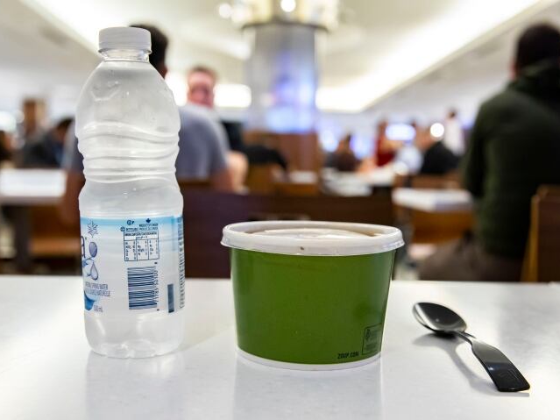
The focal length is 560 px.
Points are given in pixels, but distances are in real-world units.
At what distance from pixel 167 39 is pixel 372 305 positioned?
105cm

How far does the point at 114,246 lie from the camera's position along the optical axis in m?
0.54

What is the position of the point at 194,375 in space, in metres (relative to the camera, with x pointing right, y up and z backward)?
(-0.08, -0.15, -0.51)

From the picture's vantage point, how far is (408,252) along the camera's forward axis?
282 cm

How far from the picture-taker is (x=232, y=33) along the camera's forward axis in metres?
9.29

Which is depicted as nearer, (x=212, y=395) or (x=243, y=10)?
(x=212, y=395)

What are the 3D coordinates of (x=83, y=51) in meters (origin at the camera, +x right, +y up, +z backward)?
(-3.11, 2.52, -8.93)

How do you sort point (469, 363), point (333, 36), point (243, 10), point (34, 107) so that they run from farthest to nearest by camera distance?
point (34, 107)
point (333, 36)
point (243, 10)
point (469, 363)

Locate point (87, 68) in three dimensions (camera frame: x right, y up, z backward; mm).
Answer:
(-3680, 2694, -10743)

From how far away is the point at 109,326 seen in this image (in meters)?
0.58

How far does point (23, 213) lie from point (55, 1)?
17.4 feet

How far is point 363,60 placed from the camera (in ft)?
37.3

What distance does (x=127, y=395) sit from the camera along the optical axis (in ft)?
1.53

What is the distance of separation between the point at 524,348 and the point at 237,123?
15.3 feet

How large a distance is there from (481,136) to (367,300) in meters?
1.79

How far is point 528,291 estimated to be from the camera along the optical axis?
901 mm

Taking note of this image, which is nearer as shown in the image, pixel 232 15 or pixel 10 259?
pixel 10 259

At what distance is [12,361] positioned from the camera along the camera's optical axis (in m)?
0.55

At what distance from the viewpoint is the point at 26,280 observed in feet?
3.03

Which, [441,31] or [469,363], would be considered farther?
[441,31]

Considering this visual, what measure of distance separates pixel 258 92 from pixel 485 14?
3.28 metres

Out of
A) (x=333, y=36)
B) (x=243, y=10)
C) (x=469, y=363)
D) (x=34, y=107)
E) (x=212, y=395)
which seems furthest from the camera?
(x=34, y=107)

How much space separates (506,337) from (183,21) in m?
8.47
